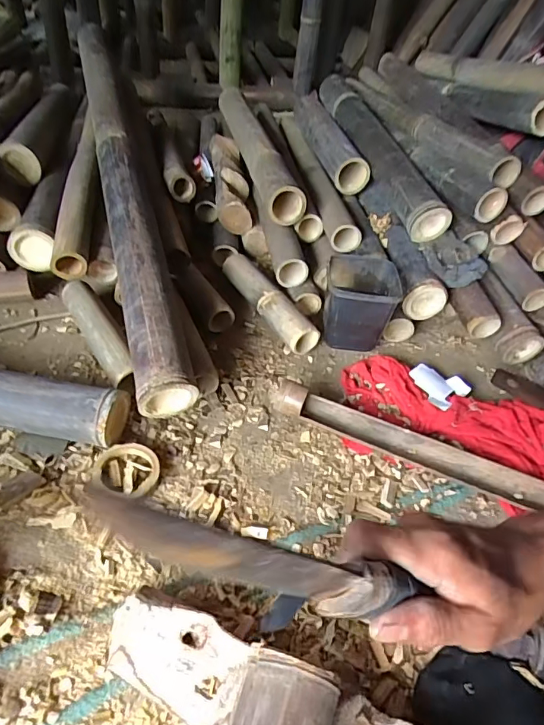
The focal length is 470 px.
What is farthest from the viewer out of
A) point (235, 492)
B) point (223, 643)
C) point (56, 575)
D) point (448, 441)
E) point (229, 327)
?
point (229, 327)

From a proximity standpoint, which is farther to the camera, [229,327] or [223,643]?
[229,327]

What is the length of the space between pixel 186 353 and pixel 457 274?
0.471 meters

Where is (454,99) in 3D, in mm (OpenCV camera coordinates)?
(398, -572, 1028)

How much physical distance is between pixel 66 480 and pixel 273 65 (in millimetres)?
1719

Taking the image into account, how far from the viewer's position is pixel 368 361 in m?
0.768

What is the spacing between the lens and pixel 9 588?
0.481 meters

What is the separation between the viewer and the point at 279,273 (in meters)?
0.787

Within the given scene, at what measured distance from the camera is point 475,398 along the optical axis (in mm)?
716

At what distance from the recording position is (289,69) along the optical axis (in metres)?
1.841

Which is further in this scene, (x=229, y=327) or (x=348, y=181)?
(x=348, y=181)

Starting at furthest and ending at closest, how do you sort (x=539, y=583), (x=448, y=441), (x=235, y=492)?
(x=448, y=441)
(x=235, y=492)
(x=539, y=583)

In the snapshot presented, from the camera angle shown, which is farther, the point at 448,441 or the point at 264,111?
the point at 264,111

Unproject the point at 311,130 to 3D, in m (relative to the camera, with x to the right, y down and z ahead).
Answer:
(0.091, -0.536, 1.088)

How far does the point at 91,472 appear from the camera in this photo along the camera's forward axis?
0.574 metres

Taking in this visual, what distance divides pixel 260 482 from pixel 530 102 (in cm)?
73.6

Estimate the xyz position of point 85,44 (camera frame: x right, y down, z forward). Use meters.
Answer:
(-0.417, -0.709, 1.052)

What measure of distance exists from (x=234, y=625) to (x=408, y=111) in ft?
3.526

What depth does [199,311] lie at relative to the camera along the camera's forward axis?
0.785 metres

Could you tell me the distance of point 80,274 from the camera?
0.717 meters

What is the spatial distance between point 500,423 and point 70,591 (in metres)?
0.593

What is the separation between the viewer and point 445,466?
0.635 m

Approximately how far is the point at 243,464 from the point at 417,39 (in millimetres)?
1768
